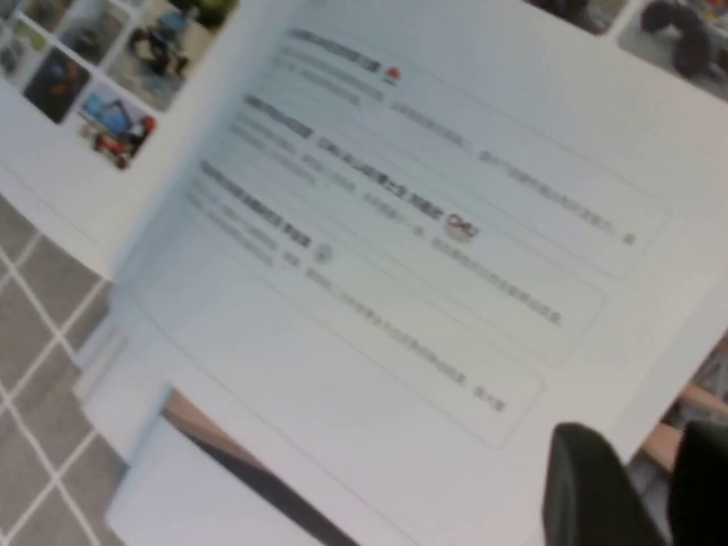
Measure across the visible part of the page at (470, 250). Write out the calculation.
Real span ≈ 19.6 cm
Edge pixels: (250, 85), (671, 400)
Apparent span = √((671 - 250)² + (400 - 85)²) = 526 px
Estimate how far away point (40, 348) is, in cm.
32.0
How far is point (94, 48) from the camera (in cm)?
32.8
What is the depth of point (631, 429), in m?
0.204
